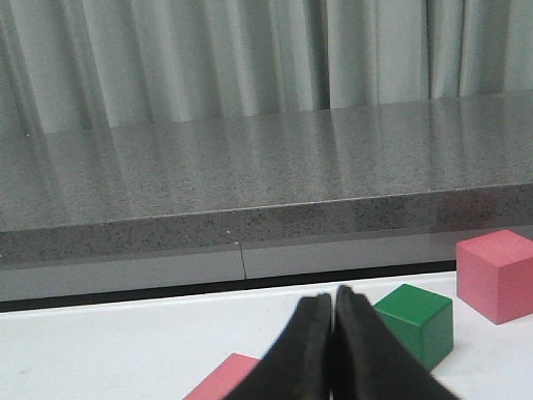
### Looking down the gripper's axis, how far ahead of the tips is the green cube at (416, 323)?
236 mm.

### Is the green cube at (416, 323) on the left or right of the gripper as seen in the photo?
Right.

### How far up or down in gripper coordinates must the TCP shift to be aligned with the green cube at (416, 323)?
Down by 144 mm.

